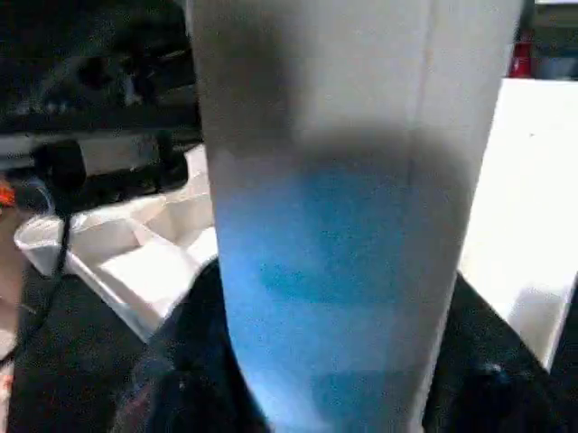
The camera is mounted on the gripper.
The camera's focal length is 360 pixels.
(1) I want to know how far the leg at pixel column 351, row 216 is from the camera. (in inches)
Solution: 2.0 inches.
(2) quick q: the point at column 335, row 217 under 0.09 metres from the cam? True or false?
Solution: True.
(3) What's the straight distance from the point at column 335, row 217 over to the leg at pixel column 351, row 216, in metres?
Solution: 0.002 metres.
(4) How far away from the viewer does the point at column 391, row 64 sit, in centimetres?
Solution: 4.2 centimetres.
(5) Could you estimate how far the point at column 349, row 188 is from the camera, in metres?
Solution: 0.049 metres.
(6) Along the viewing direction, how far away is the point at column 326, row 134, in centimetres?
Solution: 4.6 centimetres.
